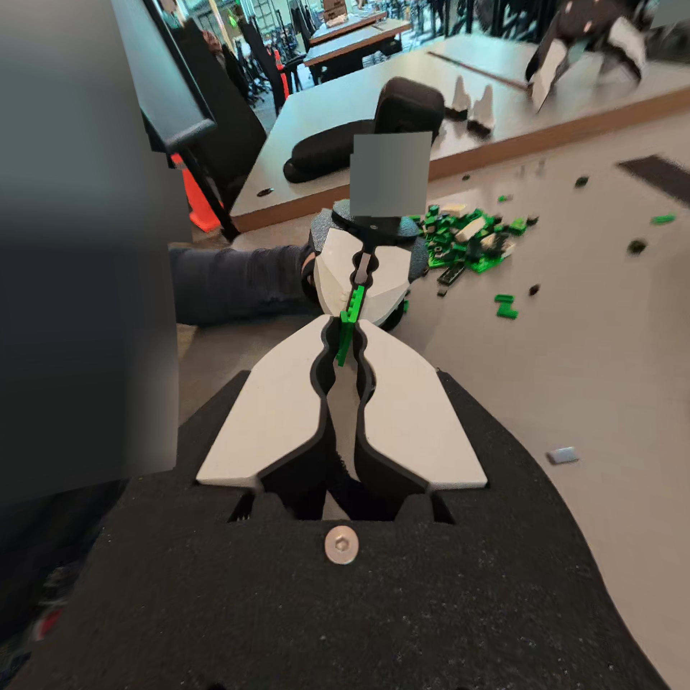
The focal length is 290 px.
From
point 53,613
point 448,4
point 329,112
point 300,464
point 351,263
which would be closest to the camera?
point 300,464

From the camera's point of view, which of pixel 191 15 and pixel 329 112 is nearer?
pixel 329 112

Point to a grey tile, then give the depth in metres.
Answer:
[562,454], 0.187 metres

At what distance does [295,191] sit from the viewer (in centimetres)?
51.9

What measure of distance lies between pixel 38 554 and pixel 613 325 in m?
0.483

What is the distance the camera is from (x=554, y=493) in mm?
61

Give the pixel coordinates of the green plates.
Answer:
[347,336]

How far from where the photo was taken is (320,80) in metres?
2.296

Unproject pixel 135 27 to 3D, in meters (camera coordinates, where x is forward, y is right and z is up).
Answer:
(0.510, -0.369, 0.559)

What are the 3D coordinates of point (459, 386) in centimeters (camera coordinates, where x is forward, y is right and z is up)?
(8.9, 3.5, -1.3)

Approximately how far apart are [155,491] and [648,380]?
0.957 ft

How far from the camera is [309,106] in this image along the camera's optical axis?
101.1 centimetres

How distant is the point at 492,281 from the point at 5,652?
1.664 feet

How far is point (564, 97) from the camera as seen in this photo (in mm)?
489

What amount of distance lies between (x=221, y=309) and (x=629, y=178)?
1.703 ft

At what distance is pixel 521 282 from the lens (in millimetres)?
291

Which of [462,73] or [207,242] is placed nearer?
[462,73]

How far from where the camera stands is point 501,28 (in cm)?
340.1

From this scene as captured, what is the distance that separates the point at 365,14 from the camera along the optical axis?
2.880 metres
